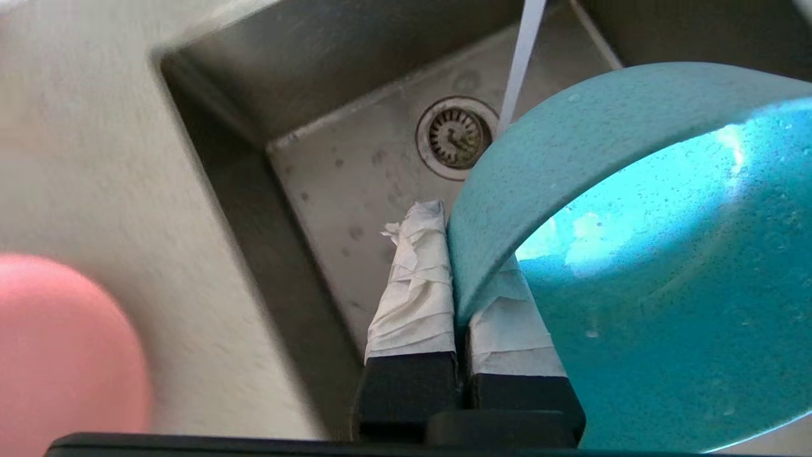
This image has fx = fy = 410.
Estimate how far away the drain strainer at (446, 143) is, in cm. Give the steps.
Real span ≈ 11.5 cm
Edge pixels: (429, 167), (477, 100)
Span in pixels = √((477 − 429)² + (167 − 100)²) = 82 px
Depth = focal length × real span ÷ span in pixels = 410 × 11.5 ÷ 82 = 57.5 cm
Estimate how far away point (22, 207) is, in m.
0.310
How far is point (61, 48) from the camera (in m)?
0.340
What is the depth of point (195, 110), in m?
0.366
